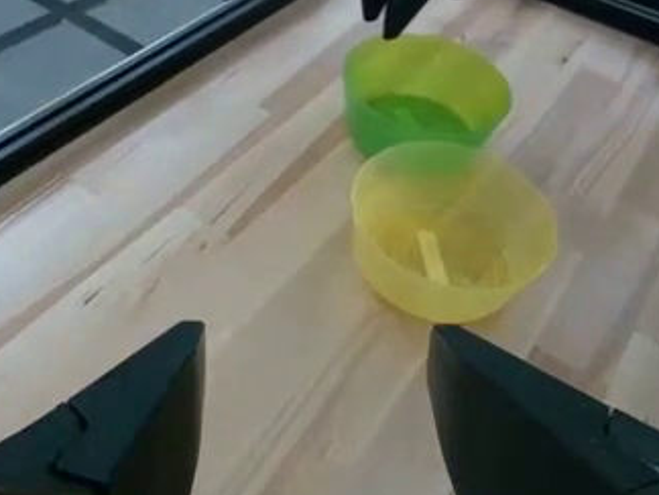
Query: In 3D, how far are the fingertips from the yellow plastic bowl @ (x=456, y=223) in millimeters?
Result: approximately 335 millimeters
